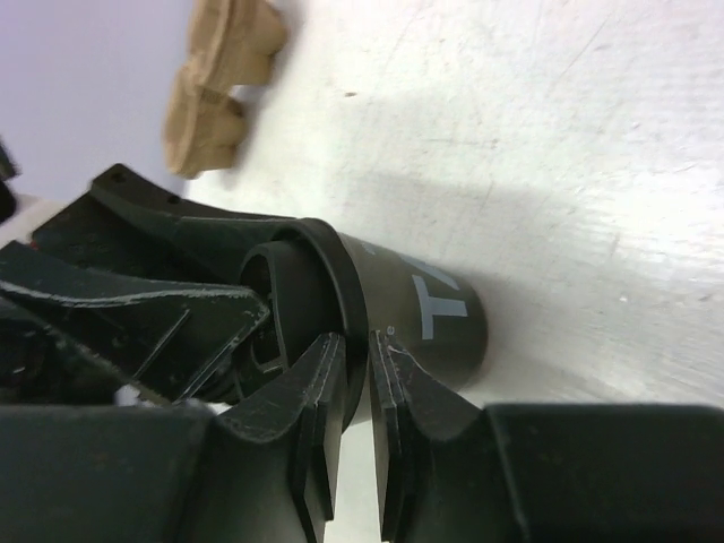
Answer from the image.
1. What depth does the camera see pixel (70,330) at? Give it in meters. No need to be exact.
Its depth is about 0.19m.
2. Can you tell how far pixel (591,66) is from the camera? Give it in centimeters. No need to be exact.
It's roughly 18cm from the lens.
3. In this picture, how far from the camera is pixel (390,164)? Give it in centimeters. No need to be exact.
28cm or so.
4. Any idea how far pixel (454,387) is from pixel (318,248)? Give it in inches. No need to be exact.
Roughly 4in.
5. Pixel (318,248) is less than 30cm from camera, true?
Yes
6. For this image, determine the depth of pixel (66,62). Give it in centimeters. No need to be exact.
57cm, roughly.
